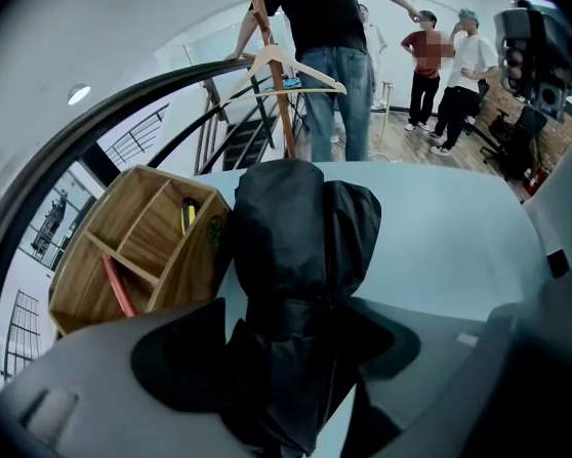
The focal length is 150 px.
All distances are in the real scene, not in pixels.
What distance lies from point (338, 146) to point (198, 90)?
306.8 cm

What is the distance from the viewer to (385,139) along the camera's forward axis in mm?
1595

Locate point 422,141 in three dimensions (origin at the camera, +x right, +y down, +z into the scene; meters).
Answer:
(1.802, -1.134, 1.460)

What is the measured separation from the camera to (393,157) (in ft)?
4.720

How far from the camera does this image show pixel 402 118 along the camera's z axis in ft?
5.762

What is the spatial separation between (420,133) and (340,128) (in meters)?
1.192

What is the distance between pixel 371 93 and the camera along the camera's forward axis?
65.5 centimetres

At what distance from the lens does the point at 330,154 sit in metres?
0.986

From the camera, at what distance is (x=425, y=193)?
0.200m

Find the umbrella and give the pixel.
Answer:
(297, 241)

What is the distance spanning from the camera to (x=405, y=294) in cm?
14.1

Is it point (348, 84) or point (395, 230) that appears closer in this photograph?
point (395, 230)

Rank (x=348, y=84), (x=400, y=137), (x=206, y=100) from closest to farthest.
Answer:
(x=348, y=84) → (x=400, y=137) → (x=206, y=100)

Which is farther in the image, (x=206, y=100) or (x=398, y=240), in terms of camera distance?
(x=206, y=100)

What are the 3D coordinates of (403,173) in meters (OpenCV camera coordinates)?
(0.211, -0.098, 0.229)

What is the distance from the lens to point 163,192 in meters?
0.145

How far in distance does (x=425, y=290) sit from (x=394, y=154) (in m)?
1.949

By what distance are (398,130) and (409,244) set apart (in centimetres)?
246.9
